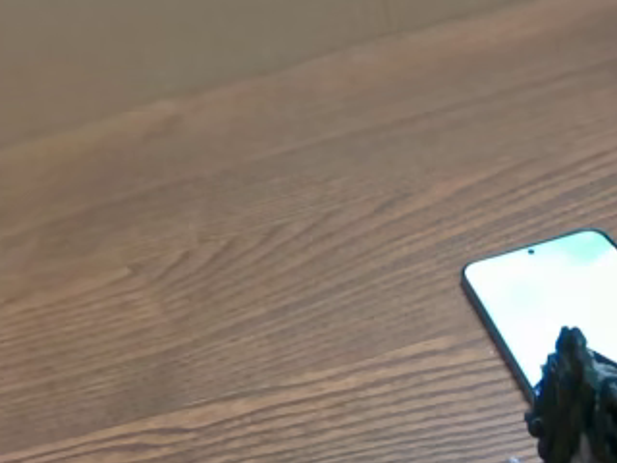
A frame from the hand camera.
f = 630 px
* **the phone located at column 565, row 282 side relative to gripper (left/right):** right
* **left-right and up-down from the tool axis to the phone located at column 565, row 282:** 149 millimeters right, 114 millimeters down
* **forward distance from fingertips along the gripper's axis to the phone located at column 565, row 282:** 168 millimeters
